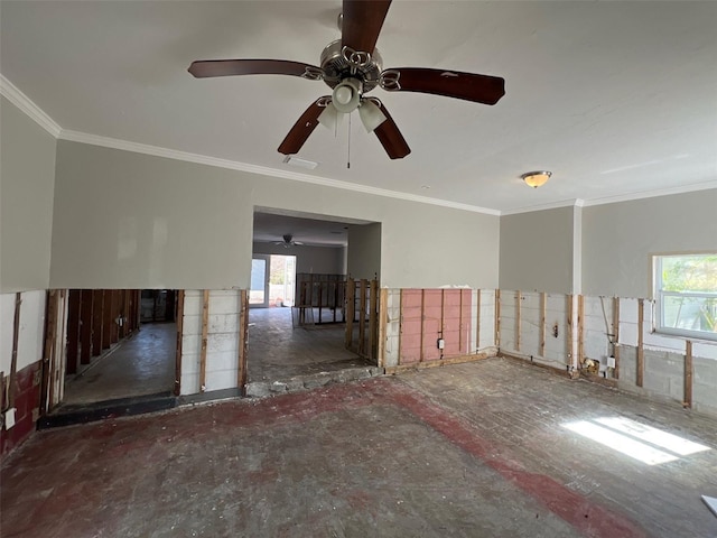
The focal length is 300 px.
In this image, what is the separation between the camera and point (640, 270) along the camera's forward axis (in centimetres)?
415

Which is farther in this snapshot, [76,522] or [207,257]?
[207,257]

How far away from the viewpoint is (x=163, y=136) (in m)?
2.84

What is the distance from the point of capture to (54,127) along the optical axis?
2691 millimetres

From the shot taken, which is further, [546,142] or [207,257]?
[207,257]

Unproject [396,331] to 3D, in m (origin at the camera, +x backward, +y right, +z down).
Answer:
(-4.77, 0.61, 1.00)

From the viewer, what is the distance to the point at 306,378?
3938 millimetres

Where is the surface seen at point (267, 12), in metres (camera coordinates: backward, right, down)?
(-1.45, -0.45, -1.25)

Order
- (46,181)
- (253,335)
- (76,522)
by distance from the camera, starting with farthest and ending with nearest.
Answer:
(253,335) → (46,181) → (76,522)

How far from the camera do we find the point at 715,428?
319cm

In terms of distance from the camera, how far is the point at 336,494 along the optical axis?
6.82 feet

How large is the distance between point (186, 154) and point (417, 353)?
4.29 m

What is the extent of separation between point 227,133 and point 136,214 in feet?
4.49

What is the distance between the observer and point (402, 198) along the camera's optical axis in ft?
15.7

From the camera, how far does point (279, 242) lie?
10961 millimetres

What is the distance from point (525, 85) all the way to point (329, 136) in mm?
1574

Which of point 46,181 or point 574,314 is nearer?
point 46,181

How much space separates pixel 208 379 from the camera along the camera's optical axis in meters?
3.46

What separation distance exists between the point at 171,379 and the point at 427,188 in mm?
4368

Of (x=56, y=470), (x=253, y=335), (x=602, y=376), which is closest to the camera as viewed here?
(x=56, y=470)

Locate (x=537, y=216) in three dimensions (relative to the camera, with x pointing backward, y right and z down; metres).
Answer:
(-5.21, 3.15, -0.92)

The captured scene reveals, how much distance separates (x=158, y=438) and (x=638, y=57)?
448 cm

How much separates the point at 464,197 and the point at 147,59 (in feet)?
14.3
